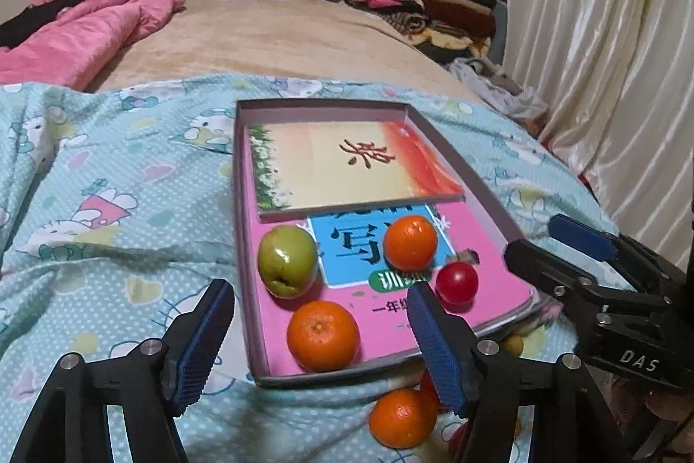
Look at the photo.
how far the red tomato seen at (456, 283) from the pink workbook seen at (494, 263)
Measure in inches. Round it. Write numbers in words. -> Three inches.
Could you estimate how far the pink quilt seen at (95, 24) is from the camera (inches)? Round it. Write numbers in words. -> Seventeen inches.
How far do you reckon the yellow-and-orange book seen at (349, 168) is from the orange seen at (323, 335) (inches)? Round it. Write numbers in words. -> Seven inches.
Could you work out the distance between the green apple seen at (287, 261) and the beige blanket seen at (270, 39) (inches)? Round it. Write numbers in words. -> Twenty-six inches.
